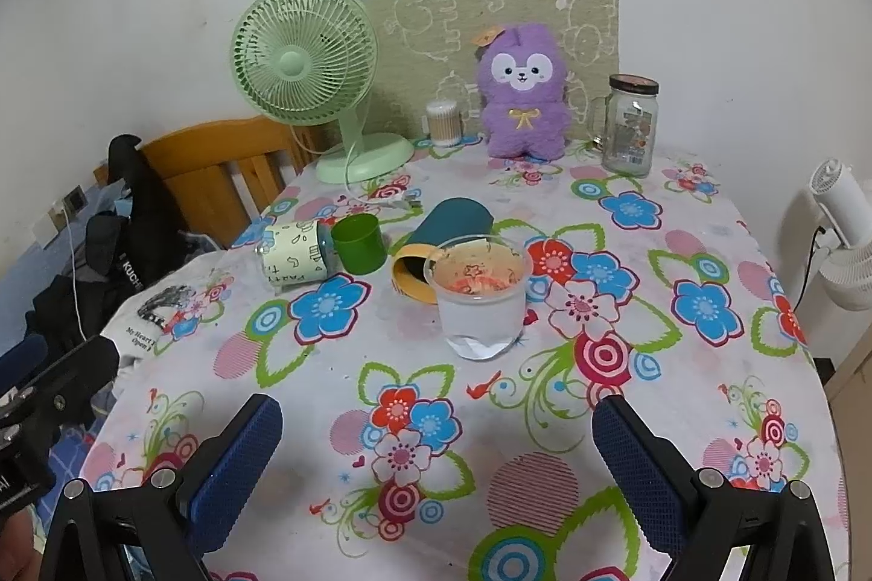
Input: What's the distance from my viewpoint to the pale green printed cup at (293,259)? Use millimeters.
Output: 345 mm.
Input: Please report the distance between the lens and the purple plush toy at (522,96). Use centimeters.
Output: 47.2 cm.
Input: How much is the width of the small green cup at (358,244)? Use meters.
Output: 0.049 m.
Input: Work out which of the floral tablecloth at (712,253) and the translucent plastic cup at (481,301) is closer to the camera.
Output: The translucent plastic cup.
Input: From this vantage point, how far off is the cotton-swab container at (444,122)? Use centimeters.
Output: 58.0 cm.
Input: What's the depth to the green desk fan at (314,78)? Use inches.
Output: 16.0 in.
